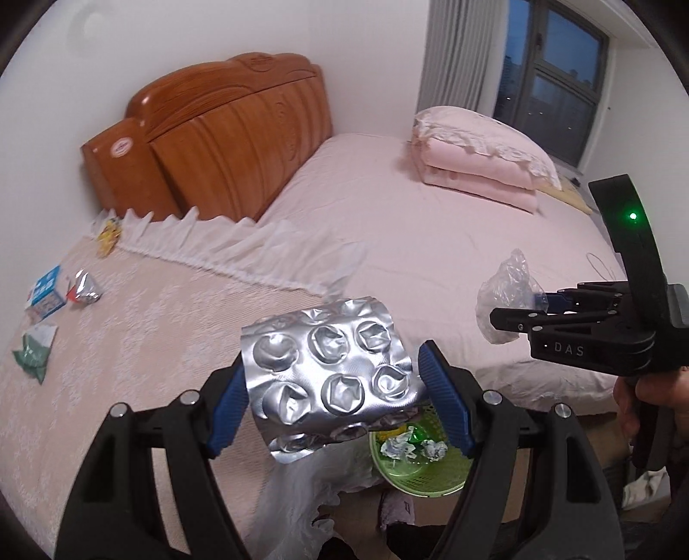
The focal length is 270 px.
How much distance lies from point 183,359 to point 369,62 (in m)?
1.754

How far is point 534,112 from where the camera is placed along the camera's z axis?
1.484m

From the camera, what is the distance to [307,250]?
317mm

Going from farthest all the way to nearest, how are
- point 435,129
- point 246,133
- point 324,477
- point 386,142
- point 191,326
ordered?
point 386,142 > point 435,129 > point 246,133 > point 324,477 > point 191,326

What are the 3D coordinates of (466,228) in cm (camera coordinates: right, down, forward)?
(48.6, -20.1, 92.2)

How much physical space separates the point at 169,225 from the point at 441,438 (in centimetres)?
80.0

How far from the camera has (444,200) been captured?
1049 mm

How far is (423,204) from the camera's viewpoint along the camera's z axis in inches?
39.73

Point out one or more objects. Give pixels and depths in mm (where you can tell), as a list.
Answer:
- green-white wrapper (34, 349)
- frilled lace cover (129, 344)
- white plastic bag (297, 495)
- blue-white carton (44, 293)
- pillow (478, 158): 945 mm
- wooden headboard (224, 142): 632 mm

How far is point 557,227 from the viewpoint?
1.014 meters

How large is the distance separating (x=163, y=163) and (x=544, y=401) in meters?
1.238

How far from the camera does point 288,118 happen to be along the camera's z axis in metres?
0.949

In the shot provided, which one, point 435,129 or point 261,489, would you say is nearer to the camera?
point 261,489

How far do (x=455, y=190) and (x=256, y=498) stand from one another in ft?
4.271

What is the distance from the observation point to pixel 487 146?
36.03 inches

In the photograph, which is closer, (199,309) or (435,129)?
(199,309)

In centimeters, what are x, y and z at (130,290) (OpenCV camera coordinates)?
(-29.4, 1.4, 28.6)

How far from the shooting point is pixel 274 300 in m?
0.278
